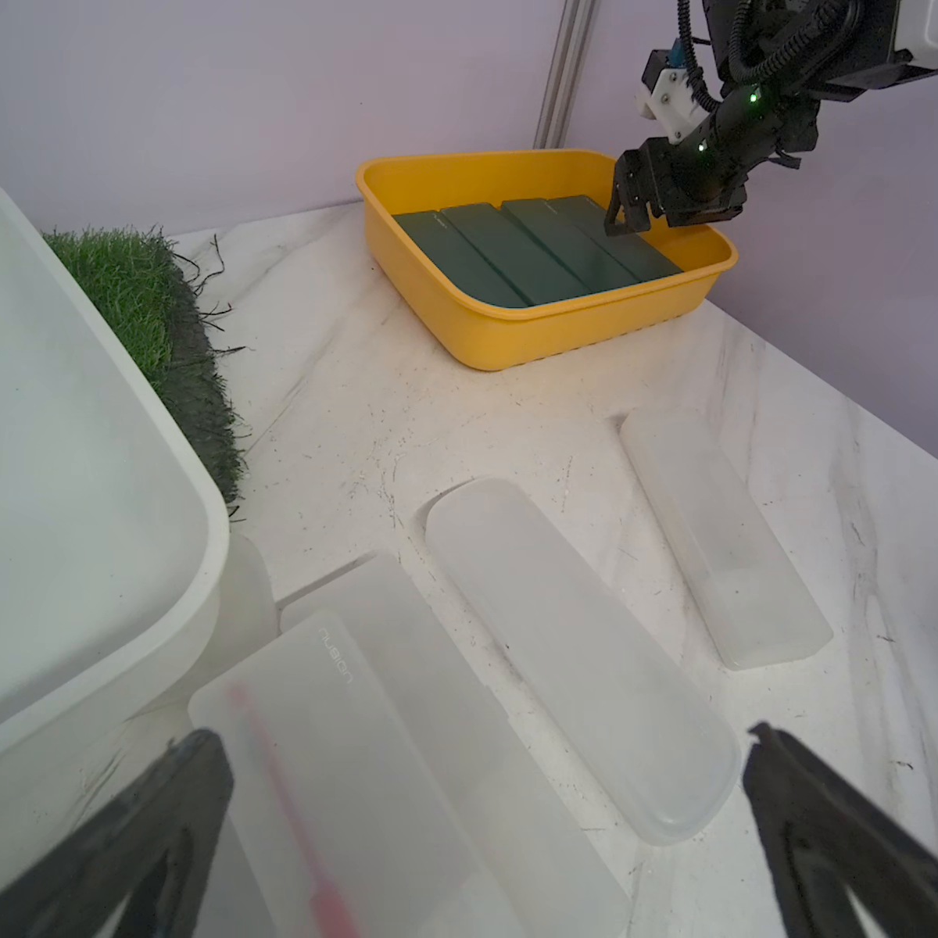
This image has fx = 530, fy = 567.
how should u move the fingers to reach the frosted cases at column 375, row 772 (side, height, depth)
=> left: 50 mm; down: 116 mm; forward: 77 mm
